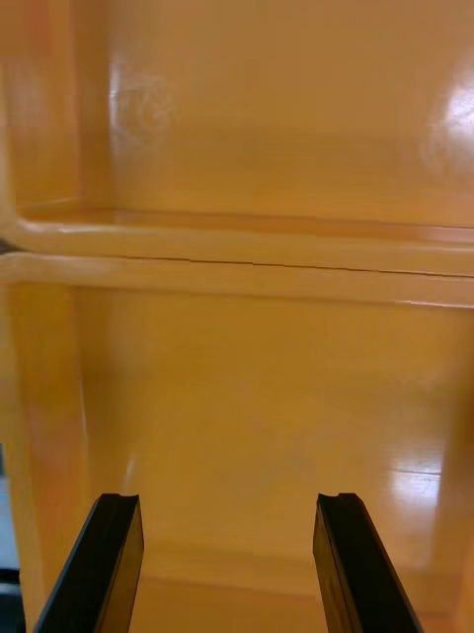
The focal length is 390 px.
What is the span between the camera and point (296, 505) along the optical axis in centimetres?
30.0

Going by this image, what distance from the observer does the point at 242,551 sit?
0.317 m

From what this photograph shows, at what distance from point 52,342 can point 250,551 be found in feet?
0.751

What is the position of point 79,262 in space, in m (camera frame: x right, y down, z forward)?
(-0.074, -0.027, 0.192)

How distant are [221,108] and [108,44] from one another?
7.4cm

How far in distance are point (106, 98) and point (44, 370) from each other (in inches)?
6.64

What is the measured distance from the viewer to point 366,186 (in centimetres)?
23.2

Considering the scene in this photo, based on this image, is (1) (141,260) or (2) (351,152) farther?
(2) (351,152)

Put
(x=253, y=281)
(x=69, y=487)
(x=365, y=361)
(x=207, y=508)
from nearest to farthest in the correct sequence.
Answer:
(x=253, y=281) → (x=365, y=361) → (x=69, y=487) → (x=207, y=508)

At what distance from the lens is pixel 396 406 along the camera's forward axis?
10.67 inches

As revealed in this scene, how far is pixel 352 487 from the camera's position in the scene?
0.292 metres

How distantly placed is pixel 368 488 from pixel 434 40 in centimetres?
29.1

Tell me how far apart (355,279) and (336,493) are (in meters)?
0.188

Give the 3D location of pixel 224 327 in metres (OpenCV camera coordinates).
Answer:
(-0.003, 0.008, 0.266)

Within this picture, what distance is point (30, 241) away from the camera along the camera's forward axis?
0.191 meters

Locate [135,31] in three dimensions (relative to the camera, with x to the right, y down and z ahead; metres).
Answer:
(-0.053, -0.162, 0.219)

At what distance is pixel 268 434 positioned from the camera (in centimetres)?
28.5

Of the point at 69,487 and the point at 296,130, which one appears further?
the point at 69,487

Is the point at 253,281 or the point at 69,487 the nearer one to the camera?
the point at 253,281

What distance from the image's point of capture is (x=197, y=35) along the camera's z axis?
217 mm

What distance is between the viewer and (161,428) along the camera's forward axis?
0.957 ft

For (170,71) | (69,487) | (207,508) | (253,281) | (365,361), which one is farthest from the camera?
(207,508)

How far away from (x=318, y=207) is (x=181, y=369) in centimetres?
14.2
